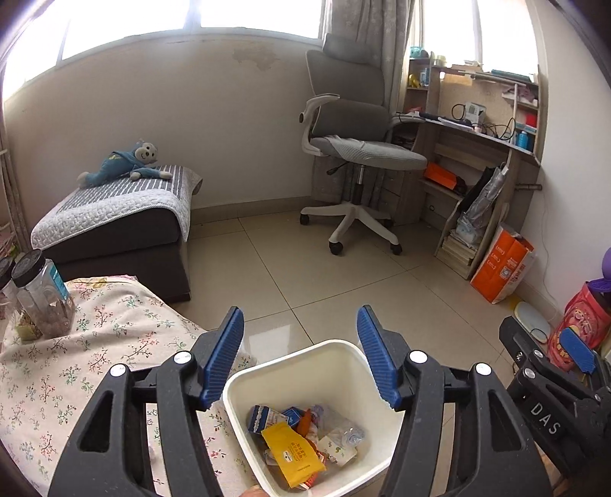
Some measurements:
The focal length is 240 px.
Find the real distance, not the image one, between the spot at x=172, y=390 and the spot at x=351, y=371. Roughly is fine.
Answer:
359 millimeters
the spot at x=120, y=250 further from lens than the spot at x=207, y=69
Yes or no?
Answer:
no
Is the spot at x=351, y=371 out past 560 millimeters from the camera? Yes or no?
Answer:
no
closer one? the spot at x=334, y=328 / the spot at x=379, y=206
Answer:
the spot at x=334, y=328
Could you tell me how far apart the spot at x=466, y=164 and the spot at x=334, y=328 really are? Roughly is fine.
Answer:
1202 millimeters
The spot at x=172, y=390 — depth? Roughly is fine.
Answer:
57 millimeters
